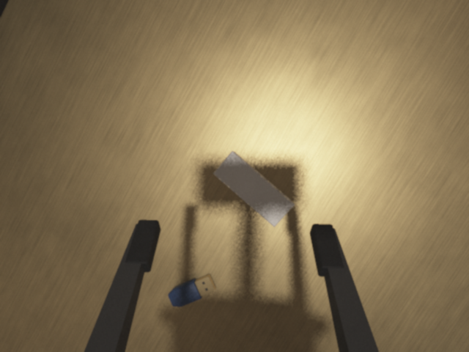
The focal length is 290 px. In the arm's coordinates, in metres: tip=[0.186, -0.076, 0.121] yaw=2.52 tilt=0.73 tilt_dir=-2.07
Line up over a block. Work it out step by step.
Block: at (253, 188)
Where the gripper would land, going straight down: (248, 202)
Error right in the picture ≈ 0.003 m
Error up in the picture ≈ 0.010 m
Picture right, in the arm's axes = (cos(yaw), sin(yaw)) = (cos(2.52), sin(2.52)) = (-0.813, 0.582)
Picture up, in the arm's axes = (-sin(yaw), cos(yaw)) = (-0.582, -0.813)
Move = error right × picture right + error up × picture up = 0.003 × (-0.813, 0.582) + 0.010 × (-0.582, -0.813) = (-0.008, -0.006) m
New position = tip + move = (0.186, -0.076) + (-0.008, -0.006) = (0.178, -0.082) m
Length of the move = √((-0.008)² + (-0.006)²) = 0.010 m
Already lined up (within 0.02 m)? 0.010 < 0.02, so yes
